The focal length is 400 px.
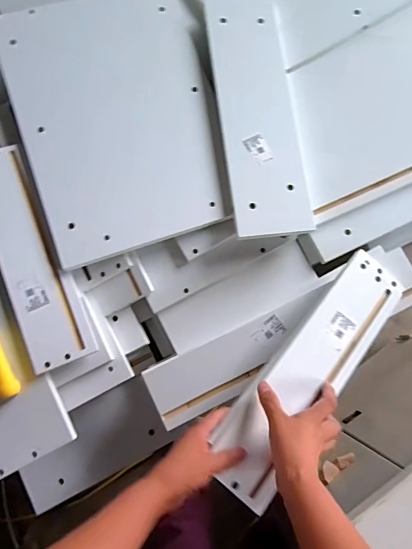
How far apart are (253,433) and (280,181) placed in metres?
0.42

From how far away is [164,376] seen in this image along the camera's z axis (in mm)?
668

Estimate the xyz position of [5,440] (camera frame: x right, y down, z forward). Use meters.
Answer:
(-0.314, 0.260, 0.639)

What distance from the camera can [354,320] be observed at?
24.07 inches

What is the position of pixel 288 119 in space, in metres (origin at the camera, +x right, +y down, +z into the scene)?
(0.154, -0.287, 0.737)

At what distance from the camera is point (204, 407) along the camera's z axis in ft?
2.14

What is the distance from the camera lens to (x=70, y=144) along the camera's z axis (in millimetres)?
716

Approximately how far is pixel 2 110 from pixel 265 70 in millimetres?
492

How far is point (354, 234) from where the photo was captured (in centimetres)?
73.8

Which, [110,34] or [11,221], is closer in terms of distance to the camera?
[11,221]

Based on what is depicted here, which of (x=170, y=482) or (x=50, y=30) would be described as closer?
(x=170, y=482)

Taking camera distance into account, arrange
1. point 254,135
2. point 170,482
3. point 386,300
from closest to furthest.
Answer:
1. point 170,482
2. point 386,300
3. point 254,135

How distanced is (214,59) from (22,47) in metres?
0.35

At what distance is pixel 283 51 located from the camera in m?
0.77

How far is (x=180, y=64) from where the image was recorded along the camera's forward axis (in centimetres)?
76.9

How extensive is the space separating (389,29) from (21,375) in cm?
95.1

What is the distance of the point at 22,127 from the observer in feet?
2.31

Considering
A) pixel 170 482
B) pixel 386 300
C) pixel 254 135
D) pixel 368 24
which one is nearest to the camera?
pixel 170 482

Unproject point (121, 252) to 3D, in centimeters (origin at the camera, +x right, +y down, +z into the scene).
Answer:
(-14.4, -3.7, 68.9)

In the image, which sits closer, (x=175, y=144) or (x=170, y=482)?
(x=170, y=482)

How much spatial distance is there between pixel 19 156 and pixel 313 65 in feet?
1.89

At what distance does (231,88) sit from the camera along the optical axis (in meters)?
0.74

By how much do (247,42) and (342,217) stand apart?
380 millimetres
